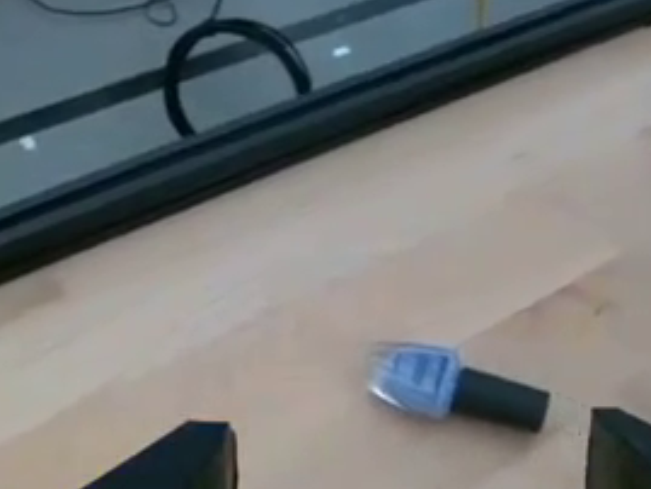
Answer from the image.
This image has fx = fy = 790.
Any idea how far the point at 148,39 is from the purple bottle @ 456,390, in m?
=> 1.746
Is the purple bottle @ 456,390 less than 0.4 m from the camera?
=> yes
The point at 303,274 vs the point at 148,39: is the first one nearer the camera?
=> yes
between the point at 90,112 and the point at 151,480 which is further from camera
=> point at 90,112
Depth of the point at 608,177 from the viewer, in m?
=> 0.348
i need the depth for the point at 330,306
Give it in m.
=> 0.297
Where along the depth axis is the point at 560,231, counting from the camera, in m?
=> 0.326
